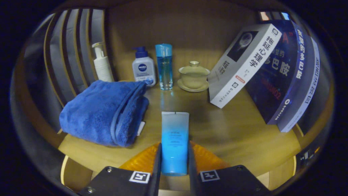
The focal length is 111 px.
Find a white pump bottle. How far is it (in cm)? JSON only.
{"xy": [102, 63], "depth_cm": 24.5}
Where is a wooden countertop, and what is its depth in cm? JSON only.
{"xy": [227, 131], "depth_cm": 17.9}
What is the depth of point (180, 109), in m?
0.239
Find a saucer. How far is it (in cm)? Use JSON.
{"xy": [198, 90], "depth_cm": 27.9}
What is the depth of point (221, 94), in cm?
21.4
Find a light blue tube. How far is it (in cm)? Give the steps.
Position in the image: (174, 138)
Edge pixels: (161, 143), (188, 143)
Size in pixels = 188 − 161 = 27 px
Actual size ≈ 3.2 cm
Distance = focal length × actual size ÷ size in pixels = 111 × 3.2 ÷ 27 = 13.2 cm
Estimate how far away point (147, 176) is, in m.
0.061
